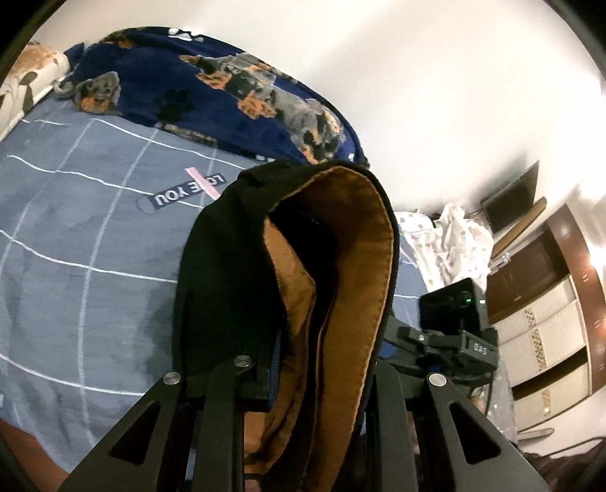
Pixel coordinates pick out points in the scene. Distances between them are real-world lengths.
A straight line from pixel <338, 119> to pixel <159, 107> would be 0.45 metres long.
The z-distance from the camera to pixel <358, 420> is 0.06 metres.
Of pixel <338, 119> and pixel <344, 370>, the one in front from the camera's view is pixel <344, 370>.
